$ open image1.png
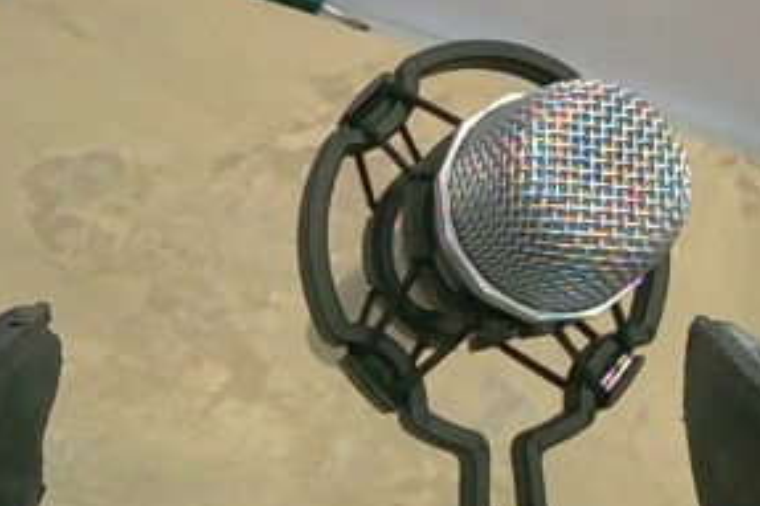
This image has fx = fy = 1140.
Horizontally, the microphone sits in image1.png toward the right.
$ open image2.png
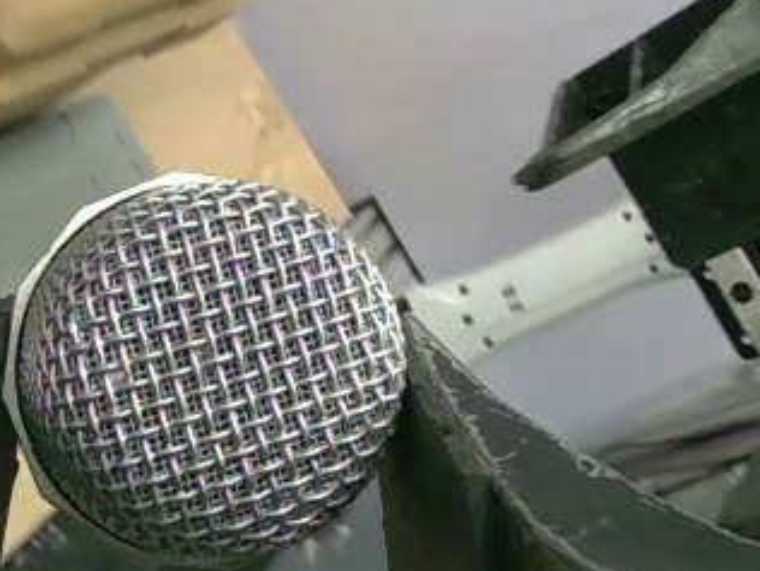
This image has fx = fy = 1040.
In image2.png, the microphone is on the left.
